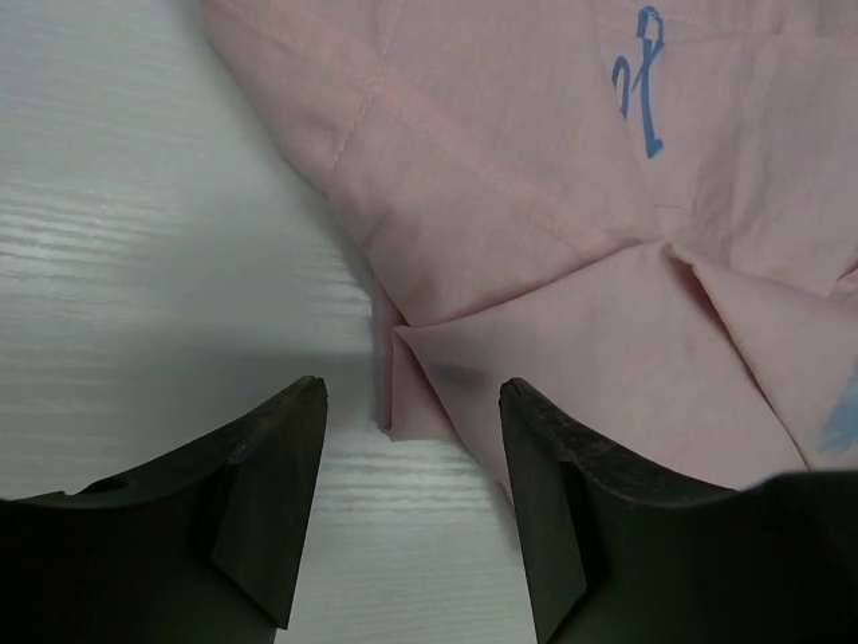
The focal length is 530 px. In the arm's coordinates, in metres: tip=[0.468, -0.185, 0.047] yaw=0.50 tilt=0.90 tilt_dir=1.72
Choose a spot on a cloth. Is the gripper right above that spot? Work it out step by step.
Cloth: pixel (597, 197)
Spot straight below the gripper: (395, 379)
Gap right in the image ≈ 0.076 m
Gap up in the image ≈ 0.060 m
Image right, in the arm's axes = (cos(yaw), sin(yaw)) = (cos(0.50), sin(0.50)) = (0.878, 0.479)
Image up, in the arm's axes = (-sin(yaw), cos(yaw)) = (-0.479, 0.878)
Move = gap right · image right + gap up · image up = 0.076 · (0.878, 0.479) + 0.060 · (-0.479, 0.878) = (0.038, 0.089) m
Target = tip + move = (0.468, -0.185) + (0.038, 0.089) = (0.506, -0.096) m
Distance to move = √(0.038² + 0.089²) = 0.097 m
Lined up (within 0.02 m)? 0.097 ≥ 0.02, so no
